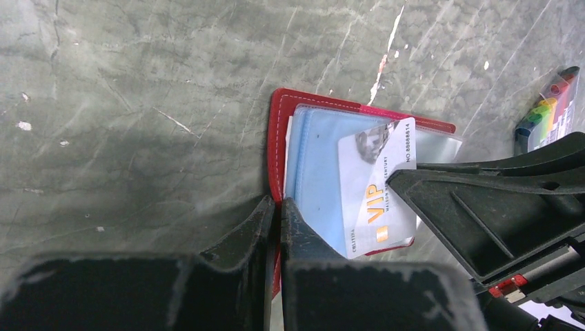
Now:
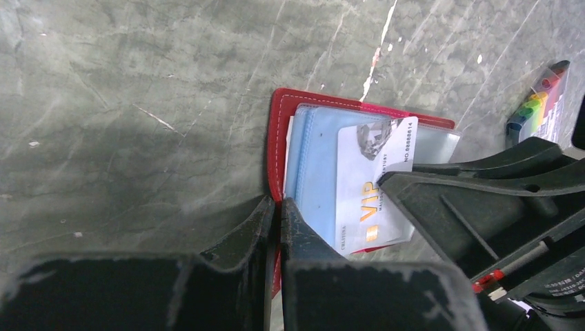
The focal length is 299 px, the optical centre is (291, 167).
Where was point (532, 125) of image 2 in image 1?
[541, 131]
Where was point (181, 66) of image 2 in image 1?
[198, 72]
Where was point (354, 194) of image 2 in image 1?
[358, 196]
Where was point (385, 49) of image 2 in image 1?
[391, 56]
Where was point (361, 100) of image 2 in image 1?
[367, 104]
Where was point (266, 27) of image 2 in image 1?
[277, 35]
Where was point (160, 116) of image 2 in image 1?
[177, 119]
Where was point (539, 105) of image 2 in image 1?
[548, 111]
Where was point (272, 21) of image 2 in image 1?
[283, 30]
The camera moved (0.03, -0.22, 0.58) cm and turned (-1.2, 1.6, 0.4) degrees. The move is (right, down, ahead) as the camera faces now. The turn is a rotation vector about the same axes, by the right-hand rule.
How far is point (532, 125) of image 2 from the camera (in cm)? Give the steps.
Same point in image 1: (541, 131)
Lens distortion: small
With the camera's turn undone = (541, 131) rotated by (1.2, -1.6, -0.4) degrees = (528, 124)
Parallax in x = 528 - 532 = -4 px, too small to triangulate
Depth by eye ≈ 31.1 cm
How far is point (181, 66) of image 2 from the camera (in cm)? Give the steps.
Same point in image 1: (198, 72)
Lens distortion: small
With the camera's turn undone = (198, 72) rotated by (1.2, -1.6, -0.4) degrees = (187, 65)
Parallax in x = 187 - 181 = 6 px, too small to triangulate
Depth by eye ≈ 10.9 cm
